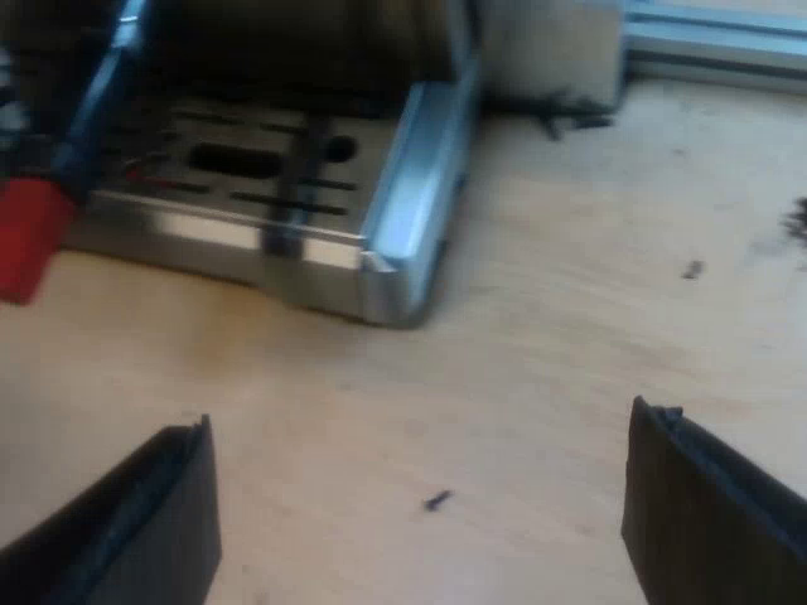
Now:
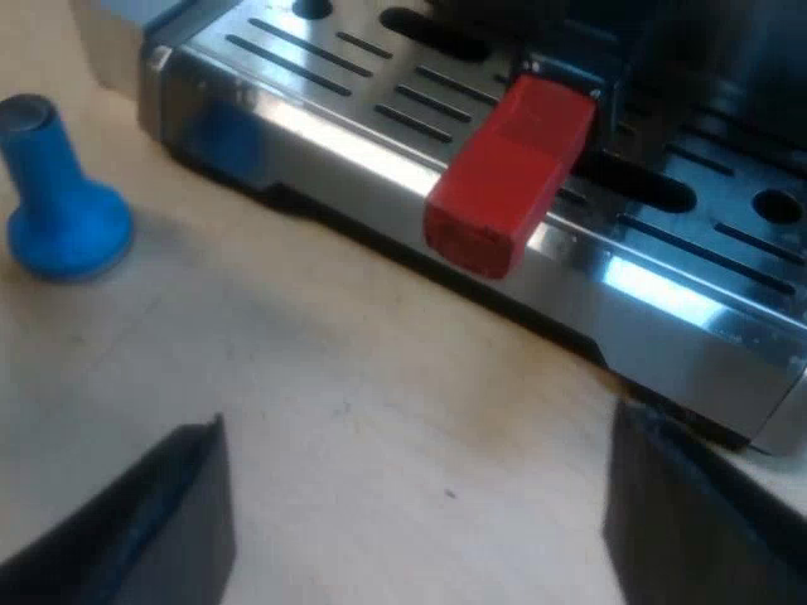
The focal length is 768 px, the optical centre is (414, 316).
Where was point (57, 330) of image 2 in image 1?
out of view
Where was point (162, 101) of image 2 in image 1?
out of view
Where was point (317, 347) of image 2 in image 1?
[92, 340]
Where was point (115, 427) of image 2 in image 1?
out of view
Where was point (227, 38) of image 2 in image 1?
out of view
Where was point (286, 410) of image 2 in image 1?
[77, 390]
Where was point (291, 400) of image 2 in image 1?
[80, 382]
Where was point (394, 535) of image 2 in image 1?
hidden
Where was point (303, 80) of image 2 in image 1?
hidden
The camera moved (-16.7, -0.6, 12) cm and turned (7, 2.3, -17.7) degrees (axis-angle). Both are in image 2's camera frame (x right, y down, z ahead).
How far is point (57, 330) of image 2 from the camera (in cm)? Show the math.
In image 1: out of view, so can't triangulate
Estimated depth ≈ 31.8 cm
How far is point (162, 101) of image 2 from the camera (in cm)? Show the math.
In image 1: out of view, so can't triangulate
Estimated depth ≈ 34.5 cm
